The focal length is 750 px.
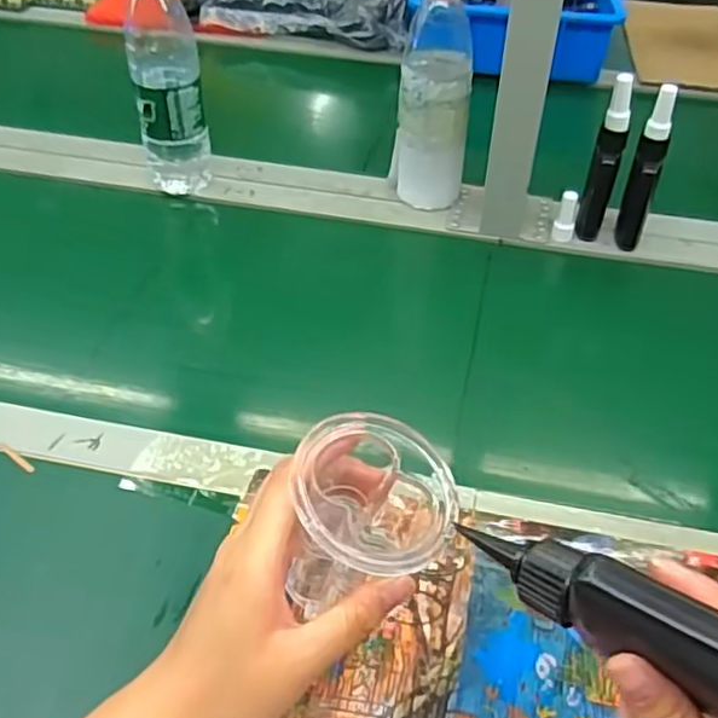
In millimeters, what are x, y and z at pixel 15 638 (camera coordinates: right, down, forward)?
(-200, 163, 449)

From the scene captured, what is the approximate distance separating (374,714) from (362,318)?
0.542 metres

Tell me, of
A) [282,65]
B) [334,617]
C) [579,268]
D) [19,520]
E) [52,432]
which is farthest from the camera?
[282,65]

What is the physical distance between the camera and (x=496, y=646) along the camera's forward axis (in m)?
0.438

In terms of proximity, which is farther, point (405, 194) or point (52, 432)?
point (405, 194)

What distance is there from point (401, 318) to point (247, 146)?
478 millimetres

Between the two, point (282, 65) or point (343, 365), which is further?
point (282, 65)

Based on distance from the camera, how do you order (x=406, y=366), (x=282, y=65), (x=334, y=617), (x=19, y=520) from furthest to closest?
1. (x=282, y=65)
2. (x=406, y=366)
3. (x=19, y=520)
4. (x=334, y=617)

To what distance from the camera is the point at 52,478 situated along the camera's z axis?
52.3 cm

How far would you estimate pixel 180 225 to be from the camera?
80.0 centimetres

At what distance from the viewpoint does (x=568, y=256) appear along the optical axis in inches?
29.29

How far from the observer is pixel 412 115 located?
2.287ft

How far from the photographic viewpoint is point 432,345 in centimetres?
91.3

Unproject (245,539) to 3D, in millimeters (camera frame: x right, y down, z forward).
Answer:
(-47, 76, 319)

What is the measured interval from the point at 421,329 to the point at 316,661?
24.43 inches

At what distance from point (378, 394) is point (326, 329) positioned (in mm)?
115

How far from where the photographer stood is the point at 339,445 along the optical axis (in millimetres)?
331

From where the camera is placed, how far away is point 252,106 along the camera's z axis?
1134mm

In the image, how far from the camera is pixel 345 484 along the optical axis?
34.9cm

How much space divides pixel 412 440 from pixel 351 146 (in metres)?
0.933

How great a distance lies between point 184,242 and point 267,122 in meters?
0.417

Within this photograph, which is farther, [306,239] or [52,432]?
[306,239]

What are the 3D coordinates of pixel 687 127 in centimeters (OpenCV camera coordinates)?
(53.1, -37.5, 118.5)
